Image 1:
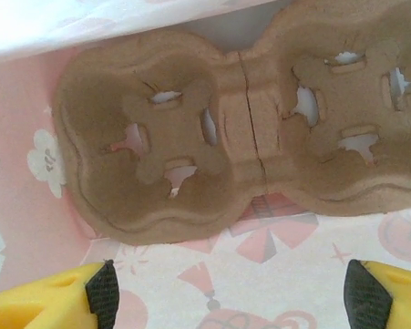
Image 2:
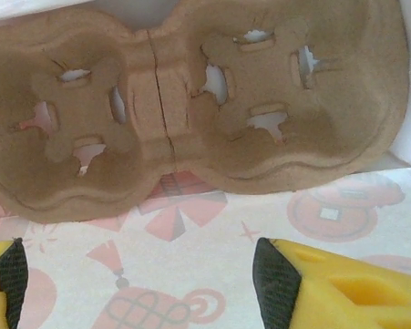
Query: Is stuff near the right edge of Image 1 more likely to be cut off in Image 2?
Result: No
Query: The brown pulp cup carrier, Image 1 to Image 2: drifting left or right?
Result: Left
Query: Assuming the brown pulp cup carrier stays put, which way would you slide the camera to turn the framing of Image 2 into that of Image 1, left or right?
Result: Left
